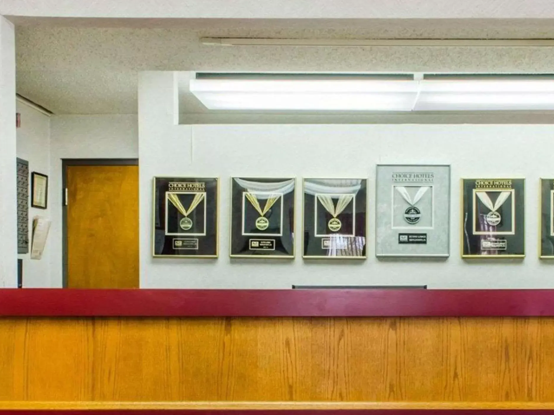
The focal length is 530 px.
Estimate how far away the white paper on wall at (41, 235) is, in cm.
480.9
